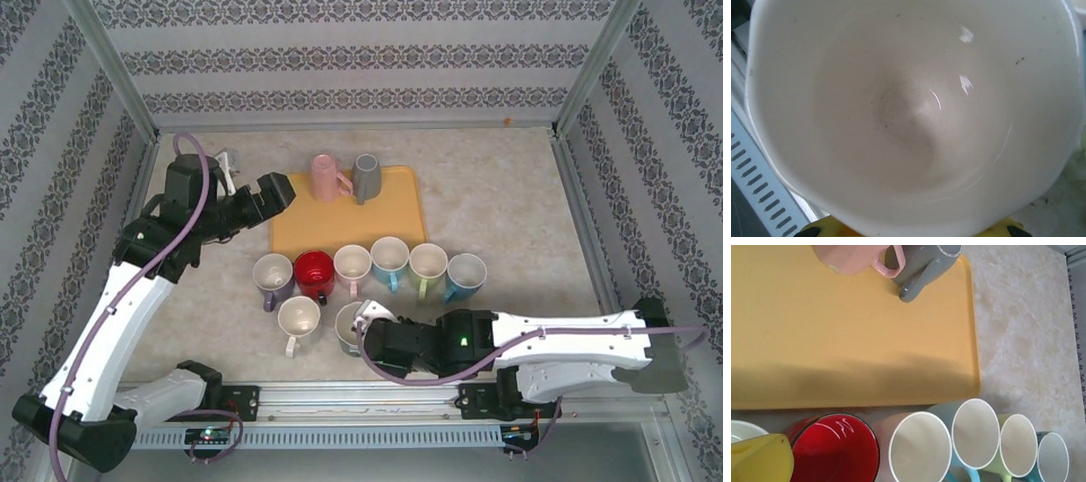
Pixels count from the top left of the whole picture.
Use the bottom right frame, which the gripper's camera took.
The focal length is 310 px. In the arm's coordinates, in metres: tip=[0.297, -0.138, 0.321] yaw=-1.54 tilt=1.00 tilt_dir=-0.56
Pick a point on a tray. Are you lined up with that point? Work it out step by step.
Tray: at (815, 336)
Going straight down, the gripper lands at: (749, 443)
Error right in the picture ≈ 0.049 m
Error up in the picture ≈ 0.125 m
Picture right, in the arm's axes = (cos(yaw), sin(yaw)) = (cos(-1.54), sin(-1.54)) = (0.031, -1.000)
Picture up, in the arm's axes = (-sin(yaw), cos(yaw)) = (1.000, 0.031)
Move = error right * picture right + error up * picture up = 0.049 * (0.031, -1.000) + 0.125 * (1.000, 0.031) = (0.127, -0.045) m
Target = tip + move = (0.297, -0.138) + (0.127, -0.045) = (0.424, -0.183) m
Length of the move = sqrt(0.127^2 + (-0.045)^2) = 0.135 m
Lined up (within 0.02 m)? 0.135 >= 0.02, so no
